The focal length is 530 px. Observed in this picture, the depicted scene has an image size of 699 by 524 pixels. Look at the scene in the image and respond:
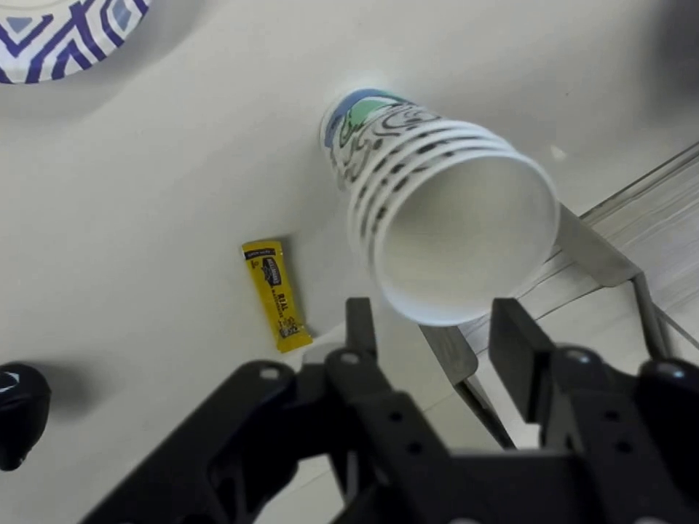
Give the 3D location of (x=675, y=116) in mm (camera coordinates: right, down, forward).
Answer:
(251, -112, 418)

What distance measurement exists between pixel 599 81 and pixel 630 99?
0.116 ft

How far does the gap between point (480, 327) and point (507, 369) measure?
0.776 ft

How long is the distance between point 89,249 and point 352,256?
0.602 ft

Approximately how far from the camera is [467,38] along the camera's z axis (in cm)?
33.5

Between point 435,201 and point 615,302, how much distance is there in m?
0.171

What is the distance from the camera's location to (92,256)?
1.144ft

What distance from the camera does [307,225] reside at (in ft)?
1.251

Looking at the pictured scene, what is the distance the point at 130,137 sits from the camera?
12.29 inches

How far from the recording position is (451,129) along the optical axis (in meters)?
0.228

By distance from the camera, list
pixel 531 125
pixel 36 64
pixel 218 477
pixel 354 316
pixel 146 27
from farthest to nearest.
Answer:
1. pixel 531 125
2. pixel 146 27
3. pixel 36 64
4. pixel 354 316
5. pixel 218 477

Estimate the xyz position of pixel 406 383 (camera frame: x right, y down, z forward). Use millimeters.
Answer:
(55, 117, 515)

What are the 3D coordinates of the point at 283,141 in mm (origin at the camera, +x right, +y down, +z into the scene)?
(-42, -77, 340)

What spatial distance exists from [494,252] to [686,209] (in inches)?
9.56

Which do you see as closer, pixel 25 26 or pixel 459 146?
pixel 459 146

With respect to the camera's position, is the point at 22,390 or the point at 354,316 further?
the point at 22,390

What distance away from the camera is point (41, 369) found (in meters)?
0.389

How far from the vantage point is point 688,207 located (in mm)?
417

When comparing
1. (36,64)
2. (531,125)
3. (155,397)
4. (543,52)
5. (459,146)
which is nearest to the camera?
(459,146)

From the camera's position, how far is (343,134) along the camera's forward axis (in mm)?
301

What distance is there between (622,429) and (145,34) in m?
0.288

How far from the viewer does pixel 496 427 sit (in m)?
0.399

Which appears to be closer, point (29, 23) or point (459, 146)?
point (459, 146)
